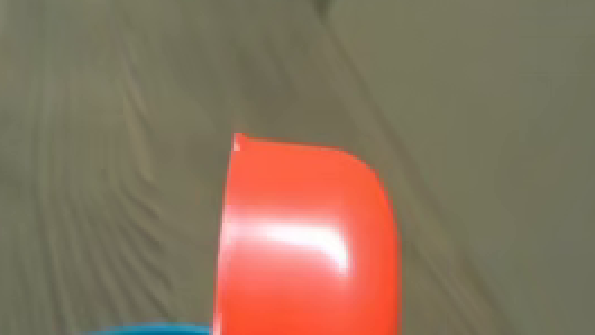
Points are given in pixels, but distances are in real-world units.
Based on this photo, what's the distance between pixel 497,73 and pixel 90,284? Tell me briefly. Best guess: 36.3 cm.
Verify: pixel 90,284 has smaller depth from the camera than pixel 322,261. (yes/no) No.
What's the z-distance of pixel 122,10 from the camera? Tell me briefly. Maybe 73.3 cm.
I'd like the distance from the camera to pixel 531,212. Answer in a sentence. I'd say 53.4 cm.
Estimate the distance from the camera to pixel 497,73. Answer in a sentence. Pixel 497,73 sits about 59.9 cm away.
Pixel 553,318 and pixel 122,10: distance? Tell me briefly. 49.4 cm or so.
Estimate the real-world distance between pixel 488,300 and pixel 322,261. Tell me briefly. ~46.4 cm
